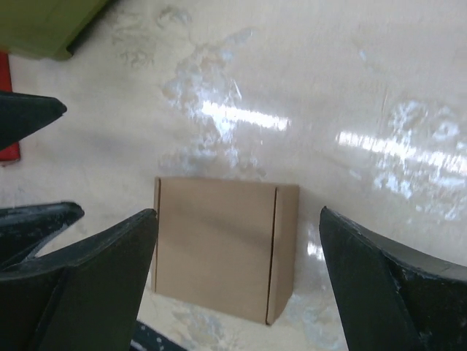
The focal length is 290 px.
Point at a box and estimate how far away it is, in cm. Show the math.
Location: (224, 259)
Edges: (219, 311), (227, 181)
Apparent size = sqrt((227 - 219)^2 + (311 - 181)^2) = 130 px
Actual size: about 10.1 cm
Distance = focal length * actual size / apparent size = 290 * 10.1 / 130 = 22.5 cm
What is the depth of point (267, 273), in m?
0.21
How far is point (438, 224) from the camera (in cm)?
21.6
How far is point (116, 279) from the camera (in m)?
0.10
